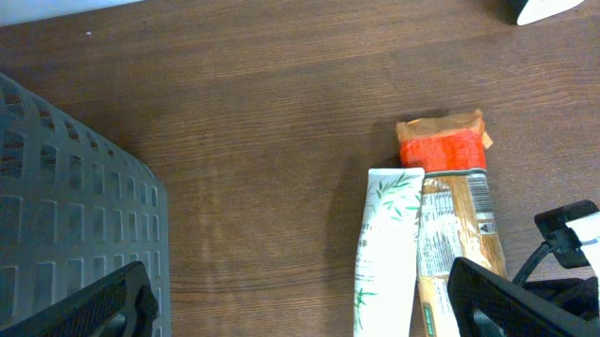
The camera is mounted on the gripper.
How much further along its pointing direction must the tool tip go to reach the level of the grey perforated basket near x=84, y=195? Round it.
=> 0.12 metres.
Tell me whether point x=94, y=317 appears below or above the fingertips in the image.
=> Below.
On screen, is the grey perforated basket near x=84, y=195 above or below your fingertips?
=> Above.
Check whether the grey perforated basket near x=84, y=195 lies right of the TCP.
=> No.
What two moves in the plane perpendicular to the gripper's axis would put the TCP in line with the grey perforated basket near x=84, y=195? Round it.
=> Left: 0.16 metres and down: 0.04 metres.
